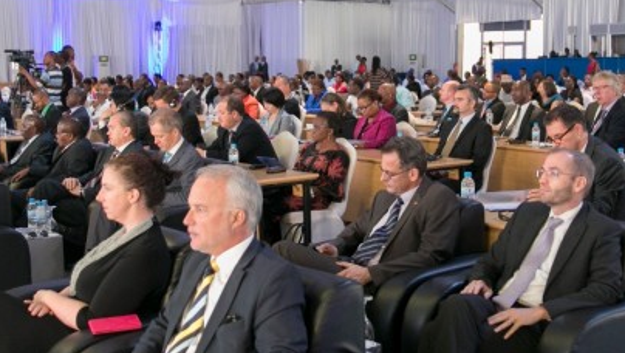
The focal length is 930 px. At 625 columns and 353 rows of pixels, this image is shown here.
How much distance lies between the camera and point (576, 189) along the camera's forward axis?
11.9ft

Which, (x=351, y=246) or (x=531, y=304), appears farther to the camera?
(x=351, y=246)

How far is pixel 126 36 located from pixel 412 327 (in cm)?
2345

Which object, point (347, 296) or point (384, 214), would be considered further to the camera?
point (384, 214)

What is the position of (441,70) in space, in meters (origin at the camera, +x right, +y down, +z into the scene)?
(3.76, -3.08, 26.79)

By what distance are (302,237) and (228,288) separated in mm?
3723

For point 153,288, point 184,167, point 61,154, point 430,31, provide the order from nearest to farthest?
point 153,288
point 184,167
point 61,154
point 430,31

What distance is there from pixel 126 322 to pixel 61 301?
34cm

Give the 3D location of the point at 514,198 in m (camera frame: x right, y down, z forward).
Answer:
(1.15, 0.13, 5.26)

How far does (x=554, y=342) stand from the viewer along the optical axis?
3.25m

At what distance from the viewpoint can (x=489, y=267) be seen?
3.88m

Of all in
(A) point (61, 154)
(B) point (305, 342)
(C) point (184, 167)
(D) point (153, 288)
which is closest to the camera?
(B) point (305, 342)

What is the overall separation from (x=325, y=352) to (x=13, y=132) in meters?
9.08

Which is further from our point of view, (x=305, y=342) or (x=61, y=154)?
(x=61, y=154)

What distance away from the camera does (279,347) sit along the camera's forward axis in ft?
8.64

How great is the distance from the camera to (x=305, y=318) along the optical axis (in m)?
2.81

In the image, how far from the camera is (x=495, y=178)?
864 cm

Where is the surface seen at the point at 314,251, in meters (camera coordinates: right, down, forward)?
(0.01, 0.34, 4.16)

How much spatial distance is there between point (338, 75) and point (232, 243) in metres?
19.0

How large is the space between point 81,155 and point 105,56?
19.2m

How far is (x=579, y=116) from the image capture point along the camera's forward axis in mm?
4677

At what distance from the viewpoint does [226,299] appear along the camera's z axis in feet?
9.12

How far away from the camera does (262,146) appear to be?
23.9 ft
